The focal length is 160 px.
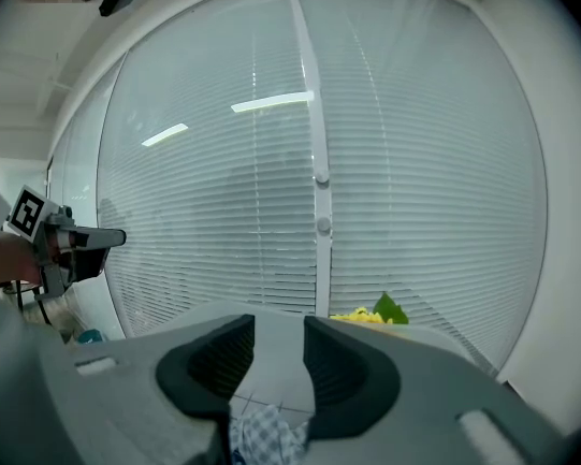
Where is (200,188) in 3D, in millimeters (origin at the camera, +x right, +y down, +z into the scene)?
(-272, -136, 440)

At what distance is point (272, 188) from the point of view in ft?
1.35

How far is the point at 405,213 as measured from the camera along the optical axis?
0.36 metres

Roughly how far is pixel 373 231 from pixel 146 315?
39.26 inches

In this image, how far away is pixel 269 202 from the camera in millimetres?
418

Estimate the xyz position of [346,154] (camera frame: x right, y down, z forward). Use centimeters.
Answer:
(13.8, -19.1, 36.8)

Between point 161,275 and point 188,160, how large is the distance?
443 millimetres

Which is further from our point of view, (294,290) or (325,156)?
(294,290)

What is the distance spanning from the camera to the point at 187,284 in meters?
0.49

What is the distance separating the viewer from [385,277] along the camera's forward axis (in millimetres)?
390

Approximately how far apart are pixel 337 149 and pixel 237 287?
1.555ft

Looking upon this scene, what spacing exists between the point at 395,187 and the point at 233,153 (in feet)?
1.44

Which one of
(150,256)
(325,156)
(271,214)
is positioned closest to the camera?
(325,156)

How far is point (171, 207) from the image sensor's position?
463mm

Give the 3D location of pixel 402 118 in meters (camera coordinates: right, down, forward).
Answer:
(0.298, -0.298, 0.333)

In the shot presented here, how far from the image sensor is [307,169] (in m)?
0.39

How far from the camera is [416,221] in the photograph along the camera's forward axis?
1.191 feet

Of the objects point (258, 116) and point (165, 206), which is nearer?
point (258, 116)

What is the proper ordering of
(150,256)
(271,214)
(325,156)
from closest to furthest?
1. (325,156)
2. (271,214)
3. (150,256)

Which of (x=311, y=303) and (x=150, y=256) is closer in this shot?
(x=311, y=303)

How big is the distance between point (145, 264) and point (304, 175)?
699 mm

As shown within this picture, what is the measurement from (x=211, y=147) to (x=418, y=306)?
767mm

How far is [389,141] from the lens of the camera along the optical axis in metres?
0.35
